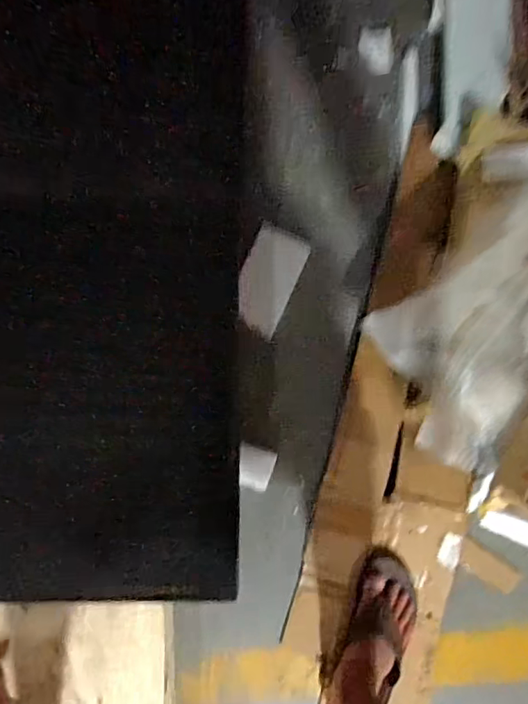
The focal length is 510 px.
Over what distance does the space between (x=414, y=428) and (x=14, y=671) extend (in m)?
0.70

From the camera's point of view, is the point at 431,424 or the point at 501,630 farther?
the point at 501,630

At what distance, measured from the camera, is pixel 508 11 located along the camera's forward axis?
880 millimetres

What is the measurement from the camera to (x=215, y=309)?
2.836ft

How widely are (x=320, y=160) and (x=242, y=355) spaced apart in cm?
37.9

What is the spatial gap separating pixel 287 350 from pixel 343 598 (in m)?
0.43

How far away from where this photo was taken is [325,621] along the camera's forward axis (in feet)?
2.82

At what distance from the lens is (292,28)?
918 mm

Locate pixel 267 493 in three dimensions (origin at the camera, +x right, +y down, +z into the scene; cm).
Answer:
(0.5, 24.0, 86.7)

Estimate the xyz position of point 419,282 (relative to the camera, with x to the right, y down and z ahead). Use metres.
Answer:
(0.261, -0.116, 0.857)

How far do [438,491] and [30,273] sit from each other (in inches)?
28.92

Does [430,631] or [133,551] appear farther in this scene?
[430,631]

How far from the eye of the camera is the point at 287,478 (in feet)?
2.86

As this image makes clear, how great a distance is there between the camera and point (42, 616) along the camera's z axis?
0.75m

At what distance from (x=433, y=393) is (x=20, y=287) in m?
0.65

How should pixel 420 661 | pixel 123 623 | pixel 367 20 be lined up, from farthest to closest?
pixel 367 20 → pixel 420 661 → pixel 123 623

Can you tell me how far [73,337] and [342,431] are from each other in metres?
0.47

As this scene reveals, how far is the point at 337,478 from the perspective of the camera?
34.37 inches

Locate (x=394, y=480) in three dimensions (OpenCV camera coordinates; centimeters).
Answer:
(22.1, 21.6, 86.4)

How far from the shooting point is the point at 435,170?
88.0 centimetres

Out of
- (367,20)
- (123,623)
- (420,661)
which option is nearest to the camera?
(123,623)

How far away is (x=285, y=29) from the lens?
0.92 m
